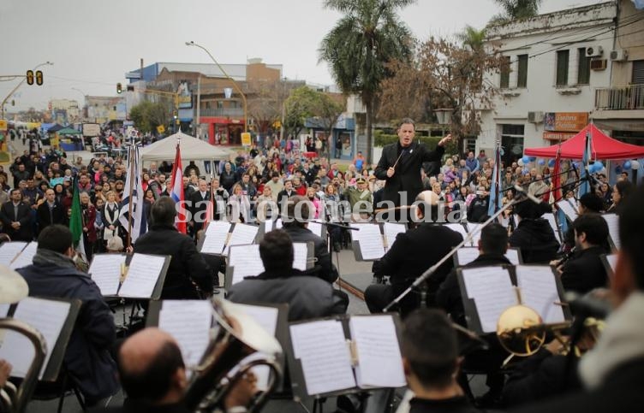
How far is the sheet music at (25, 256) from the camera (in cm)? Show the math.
Endpoints: (36, 242), (13, 269)
Actual size ≈ 37.1 cm
Size in the image = √((36 − 13)² + (269 − 242)²) = 35 px
Focal length ≈ 560 px
Distance = focal length × actual size / size in the image = 560 × 37.1 / 35 = 593.6 cm
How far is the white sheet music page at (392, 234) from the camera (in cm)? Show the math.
Endpoints: (386, 222), (386, 251)
Actual size ≈ 35.3 cm
Size in the image = 251 − 222 = 29 px
Distance = focal length × actual size / size in the image = 560 × 35.3 / 29 = 681.7 cm
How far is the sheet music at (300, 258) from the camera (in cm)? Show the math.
Endpoints: (300, 242), (300, 270)
Actual size ≈ 28.3 cm
Size in the image = 270 − 242 = 28 px
Distance = focal length × actual size / size in the image = 560 × 28.3 / 28 = 566.0 cm
